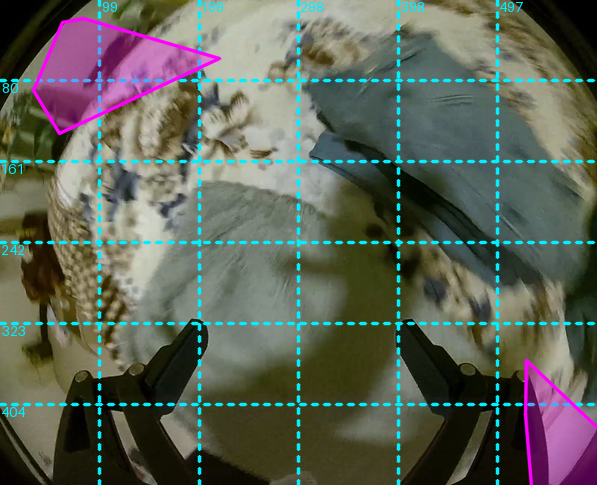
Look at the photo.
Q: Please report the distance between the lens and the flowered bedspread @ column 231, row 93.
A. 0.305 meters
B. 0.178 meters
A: B.
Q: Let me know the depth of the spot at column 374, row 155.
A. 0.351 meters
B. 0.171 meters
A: B.
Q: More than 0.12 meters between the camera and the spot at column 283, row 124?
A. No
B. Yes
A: B.
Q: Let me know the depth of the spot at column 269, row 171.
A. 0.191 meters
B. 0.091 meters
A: A.
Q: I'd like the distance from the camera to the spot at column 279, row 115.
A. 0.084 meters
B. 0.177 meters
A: B.
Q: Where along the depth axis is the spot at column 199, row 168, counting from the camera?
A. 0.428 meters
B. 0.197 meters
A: B.
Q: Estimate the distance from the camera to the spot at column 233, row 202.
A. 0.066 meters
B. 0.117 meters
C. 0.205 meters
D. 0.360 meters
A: C.
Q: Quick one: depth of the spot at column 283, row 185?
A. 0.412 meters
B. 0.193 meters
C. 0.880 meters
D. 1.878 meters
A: B.
